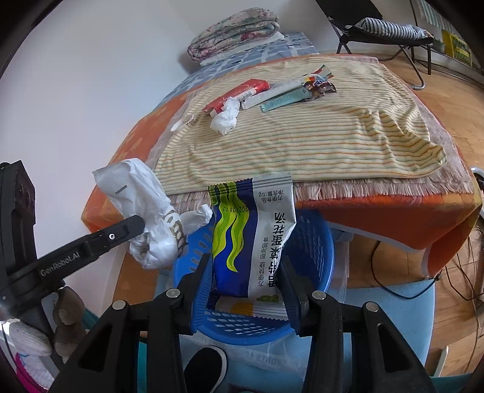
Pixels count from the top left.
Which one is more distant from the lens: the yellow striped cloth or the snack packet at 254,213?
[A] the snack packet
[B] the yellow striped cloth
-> [B]
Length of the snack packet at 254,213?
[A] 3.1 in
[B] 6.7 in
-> [A]
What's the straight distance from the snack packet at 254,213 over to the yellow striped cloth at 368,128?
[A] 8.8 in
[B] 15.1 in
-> [A]
